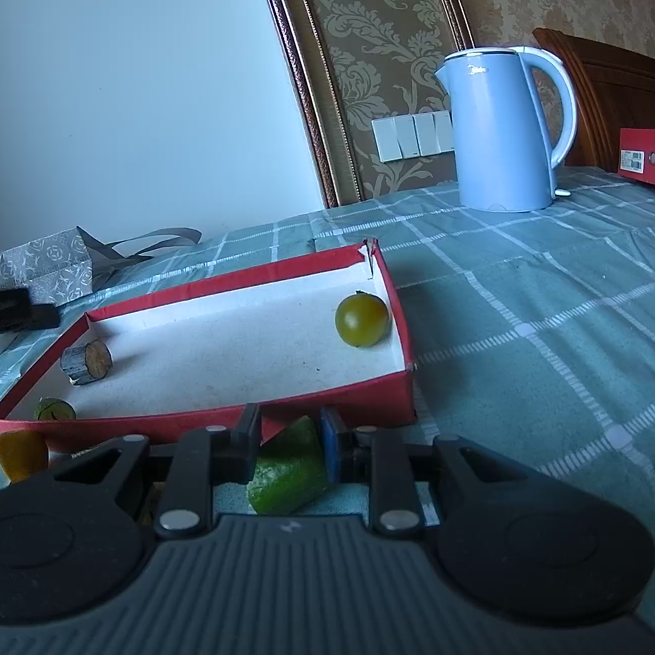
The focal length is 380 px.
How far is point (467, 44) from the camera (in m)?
0.57
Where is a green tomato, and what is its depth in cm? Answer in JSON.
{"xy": [363, 317], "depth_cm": 23.4}
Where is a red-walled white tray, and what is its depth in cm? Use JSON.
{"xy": [203, 348], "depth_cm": 30.4}
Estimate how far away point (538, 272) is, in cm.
27.3
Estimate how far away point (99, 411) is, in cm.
25.9
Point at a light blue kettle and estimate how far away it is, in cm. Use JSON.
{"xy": [505, 155], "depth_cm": 40.4}
